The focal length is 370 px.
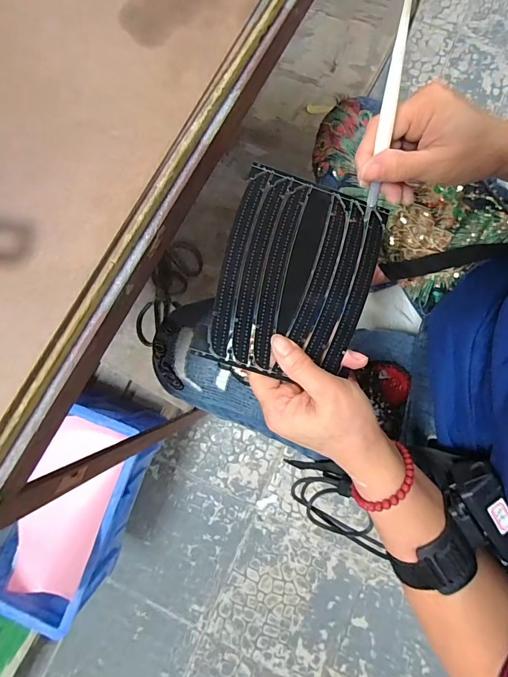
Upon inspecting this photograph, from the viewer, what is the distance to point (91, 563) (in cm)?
72.4

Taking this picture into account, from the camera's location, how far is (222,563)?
1.004 meters

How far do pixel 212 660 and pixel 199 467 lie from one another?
0.433 metres

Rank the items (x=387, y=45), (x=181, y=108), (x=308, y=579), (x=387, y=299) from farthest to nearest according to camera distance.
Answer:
1. (x=308, y=579)
2. (x=387, y=45)
3. (x=387, y=299)
4. (x=181, y=108)

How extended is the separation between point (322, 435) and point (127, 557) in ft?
3.217

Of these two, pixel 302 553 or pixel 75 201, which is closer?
pixel 75 201

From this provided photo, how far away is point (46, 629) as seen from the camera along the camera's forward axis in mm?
723

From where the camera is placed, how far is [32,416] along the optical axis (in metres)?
0.257

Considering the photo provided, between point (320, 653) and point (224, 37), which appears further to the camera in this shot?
point (320, 653)

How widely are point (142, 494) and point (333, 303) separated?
0.898 m

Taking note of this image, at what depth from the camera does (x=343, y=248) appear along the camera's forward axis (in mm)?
287

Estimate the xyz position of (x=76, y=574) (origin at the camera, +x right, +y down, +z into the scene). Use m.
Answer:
(-0.301, 0.399, 0.743)

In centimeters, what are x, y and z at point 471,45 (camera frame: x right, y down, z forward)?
(65.9, -89.2, 93.9)

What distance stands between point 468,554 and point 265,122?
827mm

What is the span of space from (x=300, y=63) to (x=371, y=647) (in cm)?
138.8

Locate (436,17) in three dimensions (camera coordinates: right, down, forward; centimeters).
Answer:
(56.3, -99.2, 95.2)

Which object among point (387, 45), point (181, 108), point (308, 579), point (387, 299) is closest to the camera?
point (181, 108)

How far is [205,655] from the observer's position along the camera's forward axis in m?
1.009

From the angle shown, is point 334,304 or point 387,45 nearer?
point 334,304

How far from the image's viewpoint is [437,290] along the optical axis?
0.436m

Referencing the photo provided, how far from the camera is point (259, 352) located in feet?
0.921

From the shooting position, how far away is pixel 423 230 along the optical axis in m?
0.433

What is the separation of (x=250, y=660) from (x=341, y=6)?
1.576 m
